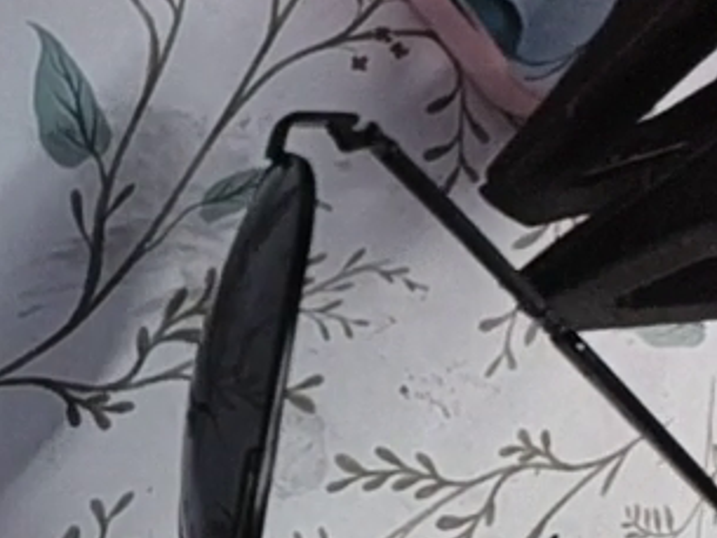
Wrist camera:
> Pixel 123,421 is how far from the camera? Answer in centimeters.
It's about 15.0 cm away.
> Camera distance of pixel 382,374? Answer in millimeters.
It's 169 mm away.
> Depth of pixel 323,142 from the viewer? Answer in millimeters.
Pixel 323,142 sits about 170 mm away.
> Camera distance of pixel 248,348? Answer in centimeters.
Approximately 10.4 cm.
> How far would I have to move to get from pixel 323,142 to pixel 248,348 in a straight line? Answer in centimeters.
Roughly 7.6 cm in a straight line.
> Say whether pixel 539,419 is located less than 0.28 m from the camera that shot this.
Yes
